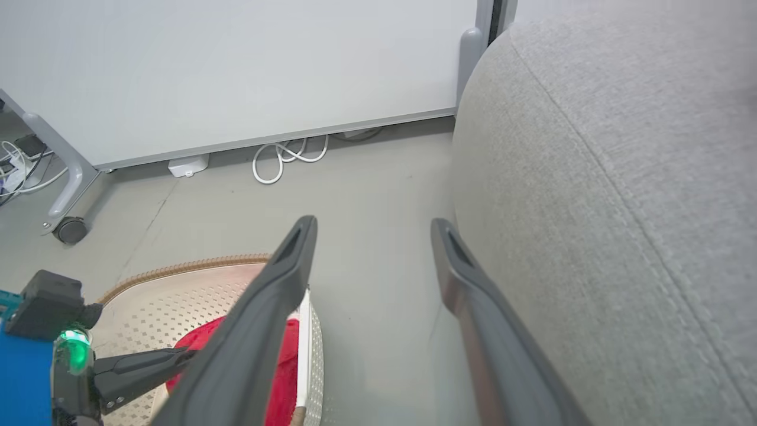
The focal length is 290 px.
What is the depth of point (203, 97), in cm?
58.7
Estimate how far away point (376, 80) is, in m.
0.586
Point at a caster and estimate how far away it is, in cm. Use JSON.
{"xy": [70, 229], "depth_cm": 62.3}
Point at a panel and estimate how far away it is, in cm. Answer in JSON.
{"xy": [236, 71], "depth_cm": 55.3}
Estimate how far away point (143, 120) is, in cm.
61.8
